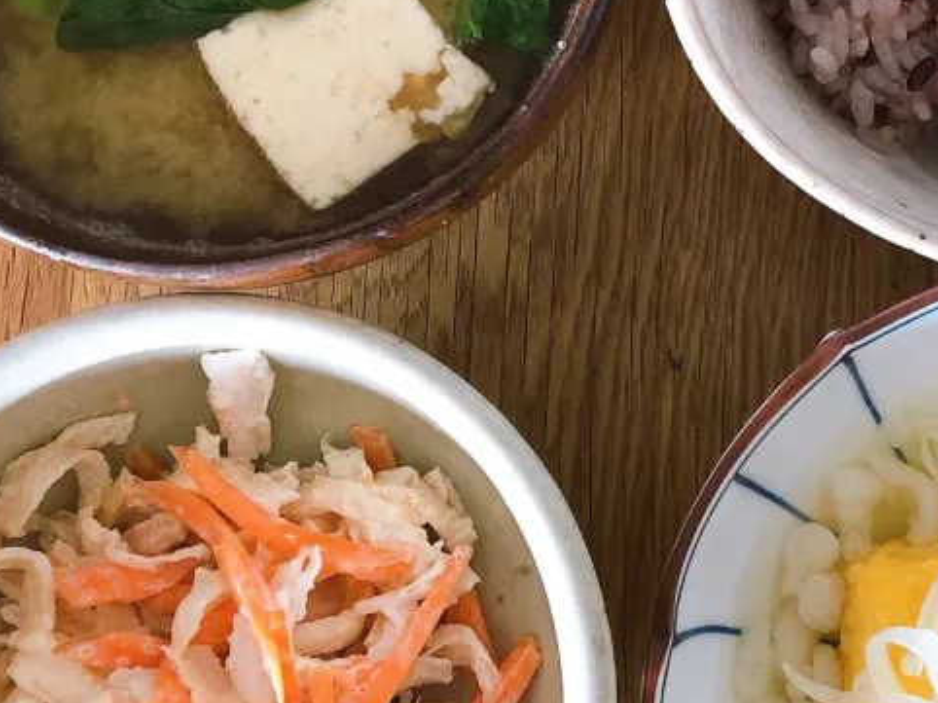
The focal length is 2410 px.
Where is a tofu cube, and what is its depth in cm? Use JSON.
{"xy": [343, 80], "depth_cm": 34.7}
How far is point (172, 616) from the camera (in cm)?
33.6
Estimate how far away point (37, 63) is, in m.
0.348
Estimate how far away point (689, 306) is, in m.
0.362
